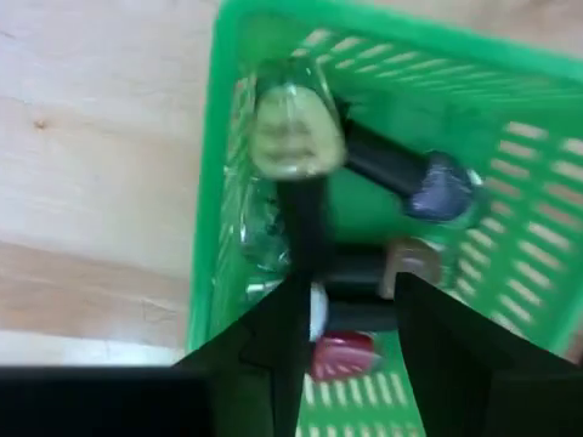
### Along the gripper's pointing direction, would the green basket @ x=562, y=126 lie beyond a 6 centimeters advance?
no

### What's the lateral misalignment of the green basket @ x=562, y=126 relative to the jaws, in cm?
6.5 centimeters right

### Up or down, in the image from the gripper's camera, to point the fingers at the green basket @ x=562, y=126?
up

